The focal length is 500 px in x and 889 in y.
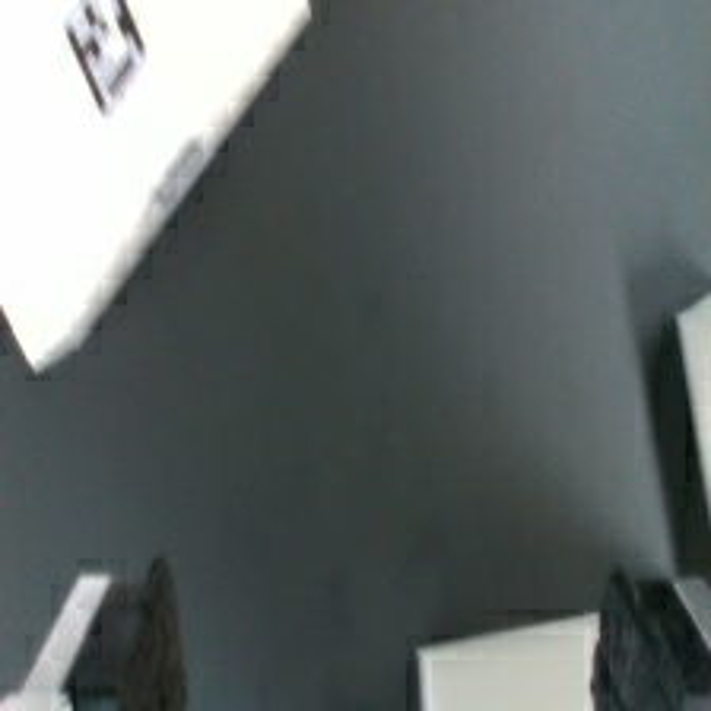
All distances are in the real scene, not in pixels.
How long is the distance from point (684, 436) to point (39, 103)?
0.260 metres

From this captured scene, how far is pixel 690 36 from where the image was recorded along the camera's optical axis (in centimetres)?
20.4

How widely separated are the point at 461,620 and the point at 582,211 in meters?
0.110

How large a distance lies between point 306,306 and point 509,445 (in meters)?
0.092

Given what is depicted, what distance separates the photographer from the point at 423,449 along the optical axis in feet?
0.698

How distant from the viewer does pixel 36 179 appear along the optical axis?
16.9cm

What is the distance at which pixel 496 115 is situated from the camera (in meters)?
0.203

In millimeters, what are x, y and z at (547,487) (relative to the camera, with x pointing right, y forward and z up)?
(80, 216, -33)

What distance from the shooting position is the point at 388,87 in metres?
0.201

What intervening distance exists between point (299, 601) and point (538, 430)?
0.110 metres

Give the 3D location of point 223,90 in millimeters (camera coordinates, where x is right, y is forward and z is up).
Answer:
(-46, 169, 49)

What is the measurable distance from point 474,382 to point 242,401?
0.319 feet

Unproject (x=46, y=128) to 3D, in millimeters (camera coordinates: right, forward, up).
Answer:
(-105, 168, 42)

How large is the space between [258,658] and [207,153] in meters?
0.121

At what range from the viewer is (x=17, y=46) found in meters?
0.166

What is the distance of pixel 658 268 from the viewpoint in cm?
21.1

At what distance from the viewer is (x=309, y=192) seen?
20.3 cm

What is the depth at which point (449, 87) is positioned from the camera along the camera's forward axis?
20.2 cm
